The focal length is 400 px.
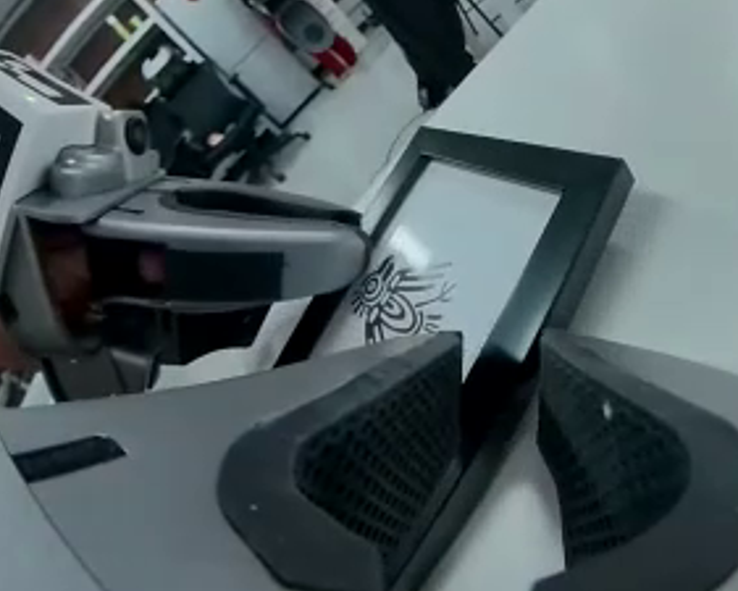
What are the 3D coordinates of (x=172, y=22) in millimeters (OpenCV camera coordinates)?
(-1793, -2040, 2787)

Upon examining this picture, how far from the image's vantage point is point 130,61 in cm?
319.9

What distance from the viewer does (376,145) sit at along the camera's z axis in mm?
2149

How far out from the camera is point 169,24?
9.095 ft

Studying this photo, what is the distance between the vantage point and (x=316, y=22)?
2.81 m

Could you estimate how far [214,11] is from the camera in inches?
111.84

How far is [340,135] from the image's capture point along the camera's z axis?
8.590 ft

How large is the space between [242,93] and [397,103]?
1.24 metres

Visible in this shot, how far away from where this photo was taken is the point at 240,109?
3.02m

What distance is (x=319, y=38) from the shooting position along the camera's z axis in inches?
113.78

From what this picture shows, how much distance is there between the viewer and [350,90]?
2972 mm

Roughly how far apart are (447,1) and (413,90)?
103.5 cm

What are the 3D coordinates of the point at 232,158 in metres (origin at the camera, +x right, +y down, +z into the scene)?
(-1.179, -1.056, 3.267)

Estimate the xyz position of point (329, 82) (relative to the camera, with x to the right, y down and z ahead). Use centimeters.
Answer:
(-46.7, -195.0, 348.4)
